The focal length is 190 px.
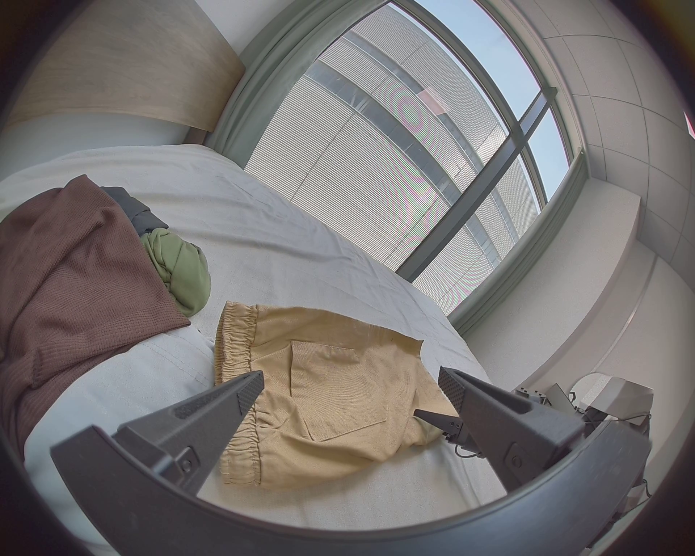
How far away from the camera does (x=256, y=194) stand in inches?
25.73

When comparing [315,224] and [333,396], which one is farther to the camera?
[315,224]

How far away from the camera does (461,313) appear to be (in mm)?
1578

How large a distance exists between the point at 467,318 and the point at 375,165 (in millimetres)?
1591

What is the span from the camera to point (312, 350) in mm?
223

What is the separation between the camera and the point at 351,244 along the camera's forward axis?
1084 mm

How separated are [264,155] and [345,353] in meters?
1.128

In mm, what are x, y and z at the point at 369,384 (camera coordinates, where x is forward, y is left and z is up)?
(248, -32, -153)

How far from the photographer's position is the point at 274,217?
1.949 ft

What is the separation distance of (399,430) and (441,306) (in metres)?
1.643

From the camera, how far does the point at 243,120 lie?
2.240 ft

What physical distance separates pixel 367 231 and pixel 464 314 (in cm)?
122.7

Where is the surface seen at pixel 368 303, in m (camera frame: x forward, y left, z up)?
(0.554, -0.062, -0.074)

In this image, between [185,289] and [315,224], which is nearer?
[185,289]

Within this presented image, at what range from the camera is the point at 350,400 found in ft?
0.672

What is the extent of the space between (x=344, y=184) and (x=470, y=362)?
1253 mm

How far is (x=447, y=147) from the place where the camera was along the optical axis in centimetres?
103.9

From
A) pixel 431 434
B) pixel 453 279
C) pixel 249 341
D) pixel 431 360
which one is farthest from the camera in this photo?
pixel 453 279

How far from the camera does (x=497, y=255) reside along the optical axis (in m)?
1.456

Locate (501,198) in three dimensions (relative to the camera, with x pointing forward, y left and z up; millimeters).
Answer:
(1197, -1265, 657)

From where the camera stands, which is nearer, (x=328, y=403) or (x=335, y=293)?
(x=328, y=403)

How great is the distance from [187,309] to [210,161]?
77.4cm

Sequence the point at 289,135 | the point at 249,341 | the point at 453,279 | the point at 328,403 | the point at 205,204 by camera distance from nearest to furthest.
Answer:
the point at 249,341, the point at 328,403, the point at 205,204, the point at 289,135, the point at 453,279
